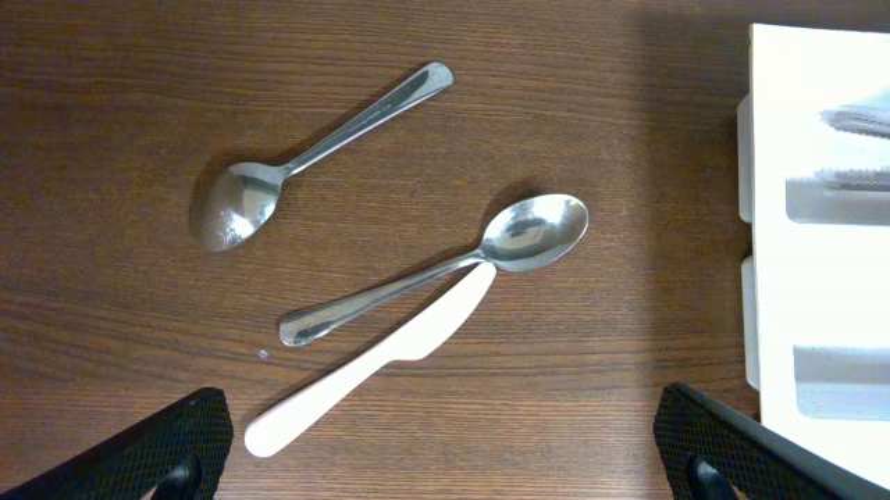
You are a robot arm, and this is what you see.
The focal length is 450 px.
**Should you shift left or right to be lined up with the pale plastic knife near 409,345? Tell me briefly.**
That's left.

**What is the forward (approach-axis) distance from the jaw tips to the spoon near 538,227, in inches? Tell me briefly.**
7.3 inches in the pointing direction.

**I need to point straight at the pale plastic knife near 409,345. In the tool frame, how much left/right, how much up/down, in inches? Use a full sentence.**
It's 0.9 inches left and 3.8 inches down in the gripper's frame.

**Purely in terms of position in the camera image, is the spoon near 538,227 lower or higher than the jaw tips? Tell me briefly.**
In the camera image, the spoon near 538,227 appears higher than the jaw tips.

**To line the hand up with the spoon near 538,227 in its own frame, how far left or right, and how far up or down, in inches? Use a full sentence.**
It's 2.2 inches right and 1.5 inches down in the gripper's frame.

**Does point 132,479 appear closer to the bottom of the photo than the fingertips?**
Yes.

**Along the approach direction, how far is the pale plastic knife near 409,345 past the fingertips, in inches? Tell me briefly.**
5.8 inches more.

